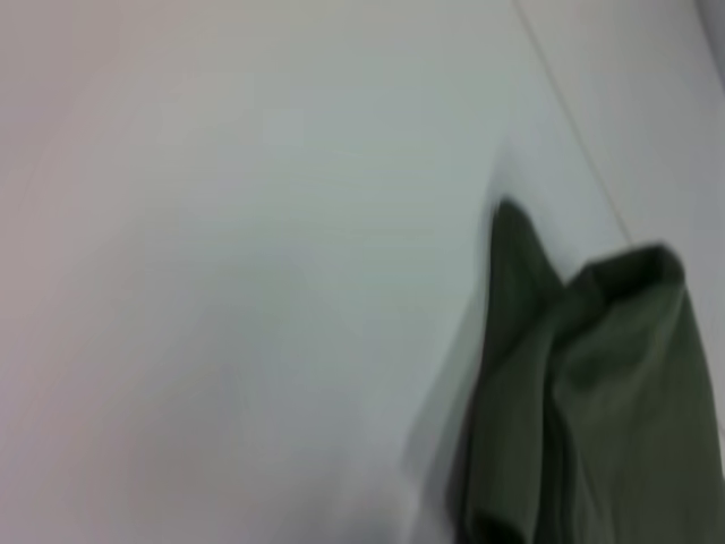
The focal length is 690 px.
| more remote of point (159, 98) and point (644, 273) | point (644, 273) |
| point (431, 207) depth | 24 cm |
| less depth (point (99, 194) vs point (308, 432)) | point (99, 194) |
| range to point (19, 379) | 11 cm |
